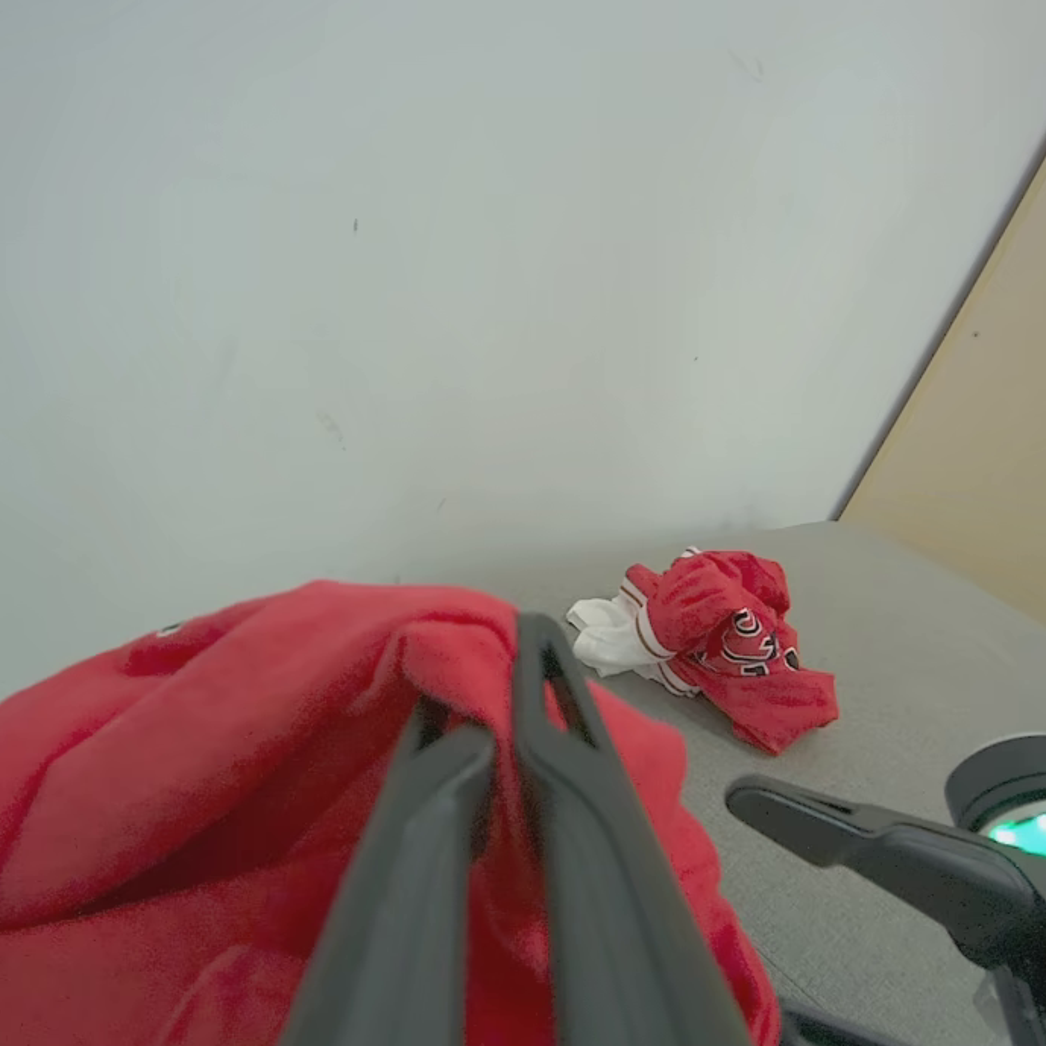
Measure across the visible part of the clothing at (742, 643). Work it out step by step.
True size ~ 20.4 cm
Endpoints: (621, 588), (833, 686)
Size in the image = sqrt((833 - 621)**2 + (686 - 588)**2) = 234 px
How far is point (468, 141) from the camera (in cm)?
59.8
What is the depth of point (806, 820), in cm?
15.7
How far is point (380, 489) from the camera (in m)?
0.736
